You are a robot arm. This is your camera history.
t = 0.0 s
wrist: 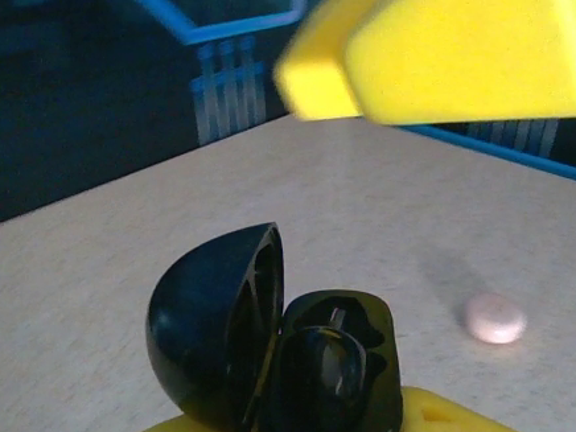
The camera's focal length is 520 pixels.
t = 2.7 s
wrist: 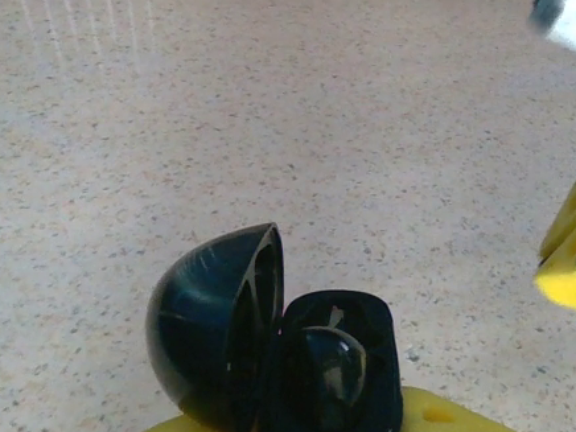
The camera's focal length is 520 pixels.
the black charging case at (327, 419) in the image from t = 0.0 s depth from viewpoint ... 64 mm
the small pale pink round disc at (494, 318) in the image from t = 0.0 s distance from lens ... 388 mm
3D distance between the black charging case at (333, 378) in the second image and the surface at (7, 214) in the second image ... 296 mm
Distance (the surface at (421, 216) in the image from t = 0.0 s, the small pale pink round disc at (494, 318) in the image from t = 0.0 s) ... 194 mm
